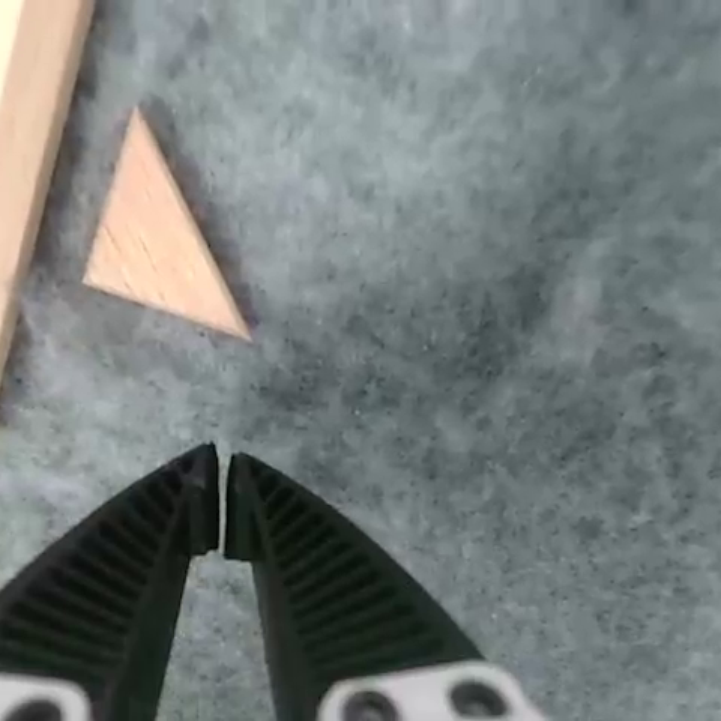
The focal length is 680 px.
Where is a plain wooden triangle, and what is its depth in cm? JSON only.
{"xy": [158, 241], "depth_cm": 13.1}
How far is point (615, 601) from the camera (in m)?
0.151
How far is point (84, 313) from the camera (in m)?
0.138
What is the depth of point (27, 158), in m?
0.125
